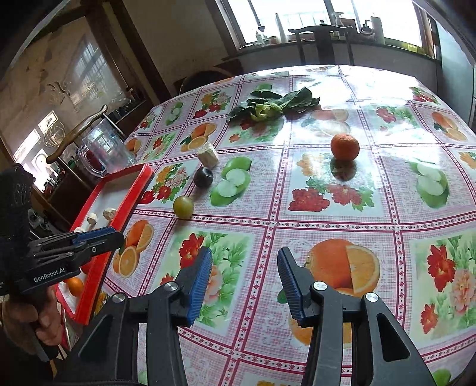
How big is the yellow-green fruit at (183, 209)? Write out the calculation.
Real span ≈ 2.8 cm
Endpoints: (183, 195), (183, 219)
Span in the image = 219 - 195 = 24 px
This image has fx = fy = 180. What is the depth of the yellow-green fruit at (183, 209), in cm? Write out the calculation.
Distance = focal length · real span / span in the image = 180 · 2.8 / 24 = 21.0 cm
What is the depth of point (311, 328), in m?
0.105
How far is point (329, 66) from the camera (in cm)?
32.1
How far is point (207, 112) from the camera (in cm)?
38.5
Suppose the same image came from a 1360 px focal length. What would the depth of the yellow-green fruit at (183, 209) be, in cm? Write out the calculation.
Distance = focal length · real span / span in the image = 1360 · 2.8 / 24 = 158.7 cm
